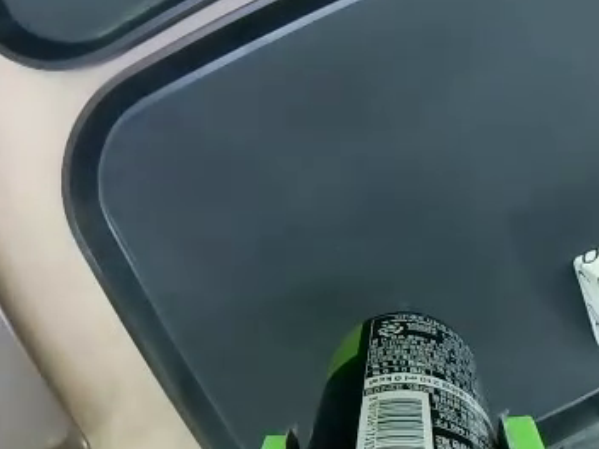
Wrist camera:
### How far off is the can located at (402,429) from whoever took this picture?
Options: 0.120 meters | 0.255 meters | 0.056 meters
0.120 meters

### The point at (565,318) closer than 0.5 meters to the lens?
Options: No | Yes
Yes

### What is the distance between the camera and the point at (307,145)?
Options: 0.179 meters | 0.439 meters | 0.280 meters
0.280 meters

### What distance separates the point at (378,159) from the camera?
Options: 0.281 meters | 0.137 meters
0.281 meters

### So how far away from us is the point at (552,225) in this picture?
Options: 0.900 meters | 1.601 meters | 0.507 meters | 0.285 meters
0.285 meters

